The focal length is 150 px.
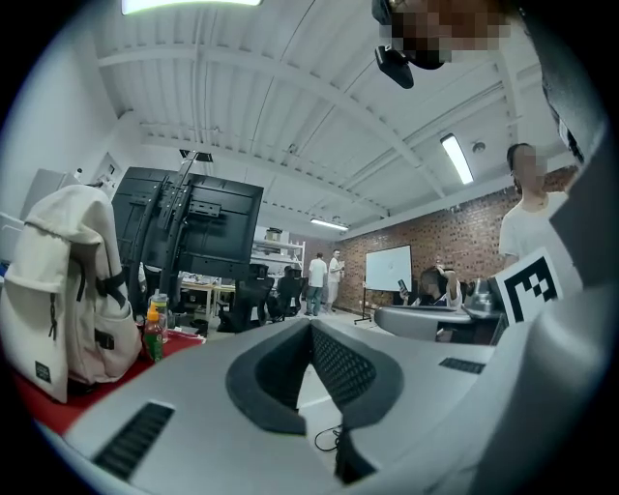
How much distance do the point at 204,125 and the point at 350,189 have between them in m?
3.064

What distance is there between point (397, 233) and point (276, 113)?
12.319ft

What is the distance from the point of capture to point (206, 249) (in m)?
0.833

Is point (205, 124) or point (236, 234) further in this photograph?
point (205, 124)

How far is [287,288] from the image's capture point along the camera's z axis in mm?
2619

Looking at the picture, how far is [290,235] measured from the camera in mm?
4811

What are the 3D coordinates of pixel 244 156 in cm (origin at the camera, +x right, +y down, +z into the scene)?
(-112.7, -155.3, 219.8)

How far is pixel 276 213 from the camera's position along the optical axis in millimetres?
4267

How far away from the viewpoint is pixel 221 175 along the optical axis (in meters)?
2.759

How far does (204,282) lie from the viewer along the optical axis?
227.4cm

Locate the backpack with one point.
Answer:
(67, 290)

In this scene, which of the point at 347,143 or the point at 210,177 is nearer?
the point at 210,177

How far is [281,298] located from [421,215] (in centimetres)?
370.9

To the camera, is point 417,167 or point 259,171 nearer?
point 417,167

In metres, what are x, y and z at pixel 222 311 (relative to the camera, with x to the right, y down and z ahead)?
(-1.121, 0.872, 1.651)

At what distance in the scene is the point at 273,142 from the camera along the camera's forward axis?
6.573ft

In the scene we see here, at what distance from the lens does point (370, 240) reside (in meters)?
4.292

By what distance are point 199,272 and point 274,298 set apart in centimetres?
218.4
